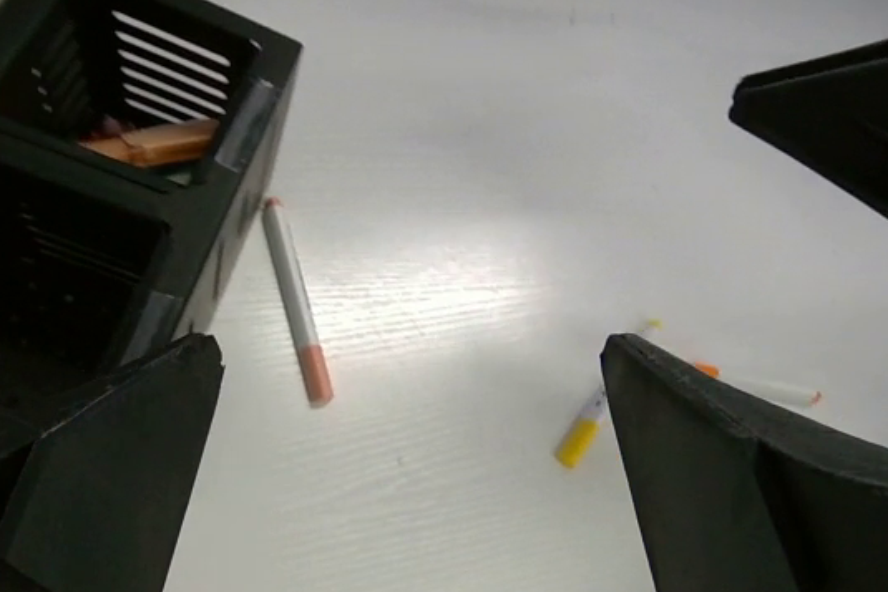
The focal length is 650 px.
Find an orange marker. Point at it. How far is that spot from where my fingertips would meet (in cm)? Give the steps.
Where the fingertips would meet: pixel (409, 345), depth ≈ 14.9 cm
Orange marker: pixel (281, 239), depth ≈ 37.4 cm
Forward = object depth − fingertip depth = 37.4 − 14.9 = 22.5 cm
Right of the fingertips ≈ -8.2 cm
Down from the fingertips ≈ -3.6 cm
Straight-line distance = √(forward² + right² + down²) = √(22.5² + (-8.2)² + (-3.6)²) = 24.2 cm
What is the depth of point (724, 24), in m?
0.597
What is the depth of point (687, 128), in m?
0.530
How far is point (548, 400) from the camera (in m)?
0.402
